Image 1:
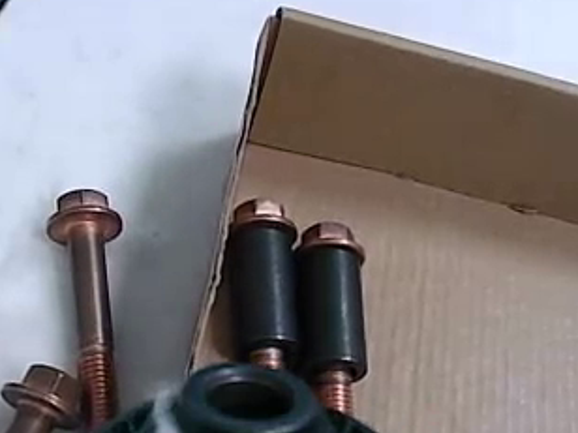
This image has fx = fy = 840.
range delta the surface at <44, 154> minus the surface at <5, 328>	3.7 centimetres
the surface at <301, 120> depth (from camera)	26.3 centimetres
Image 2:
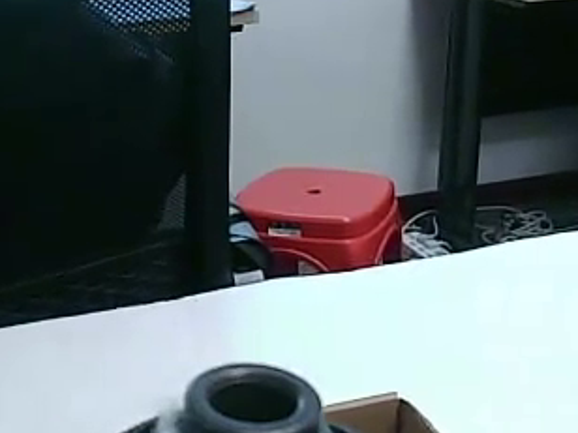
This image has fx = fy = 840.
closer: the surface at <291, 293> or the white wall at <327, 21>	the surface at <291, 293>
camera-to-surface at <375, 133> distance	210.2 centimetres
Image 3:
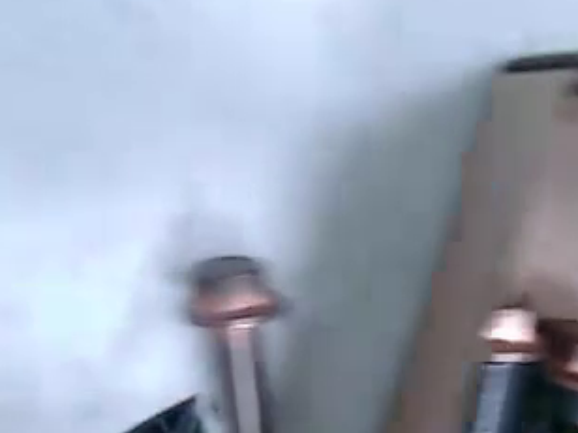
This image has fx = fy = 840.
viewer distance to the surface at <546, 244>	16.5 centimetres
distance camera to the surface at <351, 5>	16.3 centimetres
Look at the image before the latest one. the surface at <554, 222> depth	207.9 centimetres
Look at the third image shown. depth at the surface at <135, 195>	16.8 centimetres
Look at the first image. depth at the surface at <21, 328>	22.0 centimetres
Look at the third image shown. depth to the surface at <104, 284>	17.1 centimetres
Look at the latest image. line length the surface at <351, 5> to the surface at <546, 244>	5.9 centimetres
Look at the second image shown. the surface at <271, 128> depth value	204.6 centimetres
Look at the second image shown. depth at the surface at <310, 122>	206.0 centimetres
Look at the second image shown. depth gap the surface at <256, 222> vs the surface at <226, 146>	67.5 centimetres
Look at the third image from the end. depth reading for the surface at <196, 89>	28.6 centimetres
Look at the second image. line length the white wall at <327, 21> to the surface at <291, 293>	159.6 centimetres
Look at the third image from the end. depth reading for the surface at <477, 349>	24.4 centimetres
